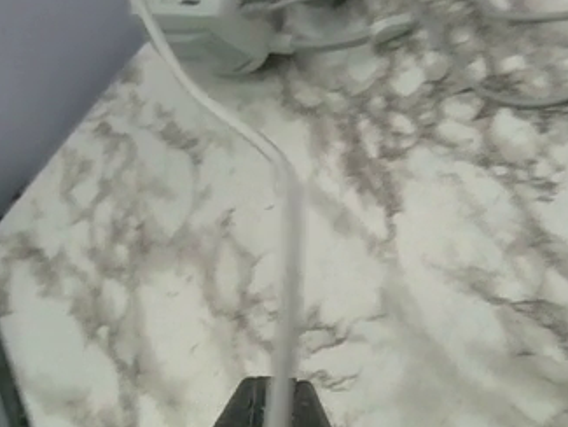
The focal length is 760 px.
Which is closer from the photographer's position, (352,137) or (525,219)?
(525,219)

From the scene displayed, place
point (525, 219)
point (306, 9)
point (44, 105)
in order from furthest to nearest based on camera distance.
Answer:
point (44, 105)
point (306, 9)
point (525, 219)

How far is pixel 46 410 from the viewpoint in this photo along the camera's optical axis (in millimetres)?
552

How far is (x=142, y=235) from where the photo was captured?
57.5 centimetres

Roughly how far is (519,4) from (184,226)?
264 mm

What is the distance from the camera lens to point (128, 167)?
0.629 meters

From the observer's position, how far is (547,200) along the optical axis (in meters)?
0.377

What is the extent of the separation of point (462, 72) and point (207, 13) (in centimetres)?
16.4

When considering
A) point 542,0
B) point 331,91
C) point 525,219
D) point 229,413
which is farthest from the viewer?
point 331,91

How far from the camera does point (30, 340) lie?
1.981 feet

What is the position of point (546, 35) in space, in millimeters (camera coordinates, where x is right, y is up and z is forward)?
(145, 97, 425)

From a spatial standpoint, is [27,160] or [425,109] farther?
[27,160]

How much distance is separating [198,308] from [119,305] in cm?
8.3

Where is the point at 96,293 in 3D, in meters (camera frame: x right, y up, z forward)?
(-0.142, -0.061, 0.579)

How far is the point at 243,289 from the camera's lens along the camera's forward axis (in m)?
0.481

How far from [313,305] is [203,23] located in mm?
197

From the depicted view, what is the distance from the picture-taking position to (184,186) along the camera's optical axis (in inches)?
22.42

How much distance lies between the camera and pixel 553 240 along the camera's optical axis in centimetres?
36.4

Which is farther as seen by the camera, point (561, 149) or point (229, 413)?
point (561, 149)

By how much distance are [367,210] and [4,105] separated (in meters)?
0.435

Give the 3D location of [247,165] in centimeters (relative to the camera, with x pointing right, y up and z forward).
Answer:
(-2.5, 3.2, 53.7)

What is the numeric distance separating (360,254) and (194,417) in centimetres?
14.3

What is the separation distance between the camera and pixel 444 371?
0.367 metres
